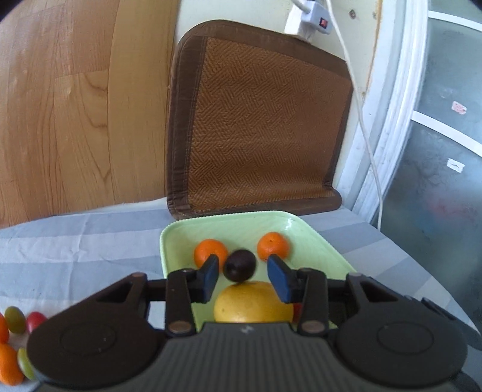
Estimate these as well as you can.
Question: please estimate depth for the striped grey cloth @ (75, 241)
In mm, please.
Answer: 244 mm

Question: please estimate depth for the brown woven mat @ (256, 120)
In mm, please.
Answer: 355 mm

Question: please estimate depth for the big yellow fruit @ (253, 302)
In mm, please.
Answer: 150 mm

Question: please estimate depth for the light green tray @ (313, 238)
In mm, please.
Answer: 258 mm

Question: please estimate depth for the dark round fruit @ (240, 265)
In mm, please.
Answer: 150 mm

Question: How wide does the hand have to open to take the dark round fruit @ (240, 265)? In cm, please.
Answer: 2.2 cm

